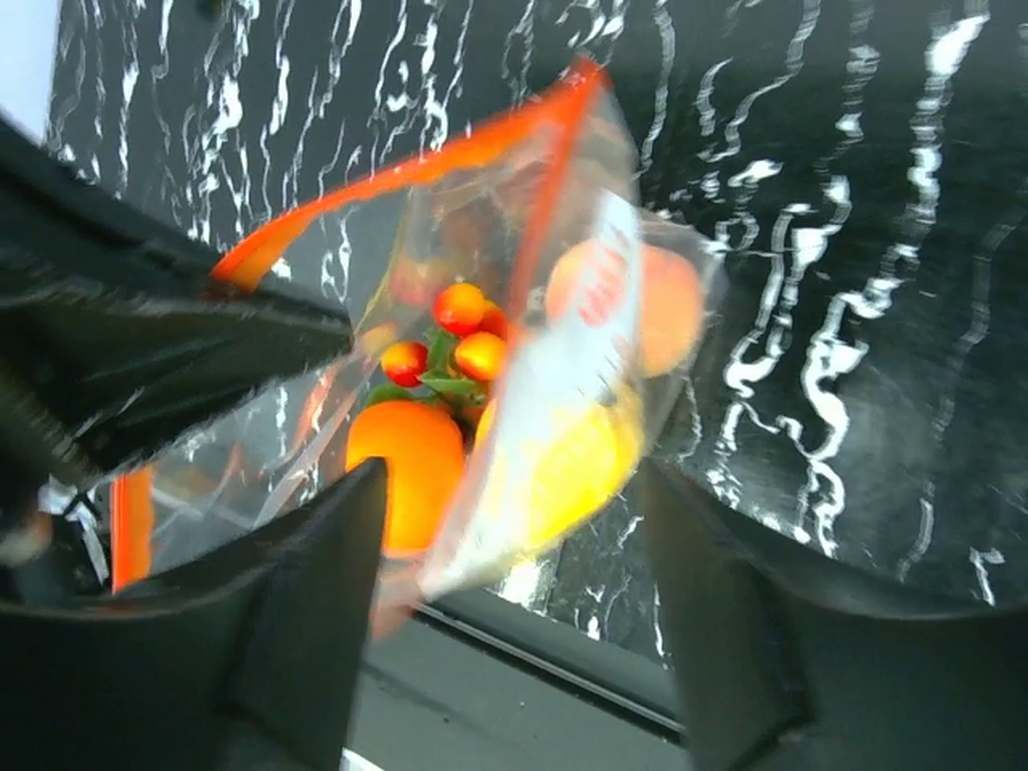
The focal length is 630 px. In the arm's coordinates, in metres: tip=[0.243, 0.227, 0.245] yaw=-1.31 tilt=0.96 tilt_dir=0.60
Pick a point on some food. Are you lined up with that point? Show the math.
Food: pixel (415, 434)
Spot straight below the gripper: (690, 429)
Error right in the picture ≈ -0.103 m
Error up in the picture ≈ 0.002 m
Picture right, in the arm's axes = (cos(yaw), sin(yaw)) = (cos(-1.31), sin(-1.31)) = (0.258, -0.966)
Picture up, in the arm's axes = (-sin(yaw), cos(yaw)) = (0.966, 0.258)
Move = error right * picture right + error up * picture up = -0.103 * (0.258, -0.966) + 0.002 * (0.966, 0.258) = (-0.025, 0.100) m
Goal = tip + move = (0.243, 0.227) + (-0.025, 0.100) = (0.218, 0.327) m
Distance to move = sqrt((-0.025)^2 + 0.100^2) = 0.103 m
Lined up (within 0.02 m)? 0.103 >= 0.02, so no
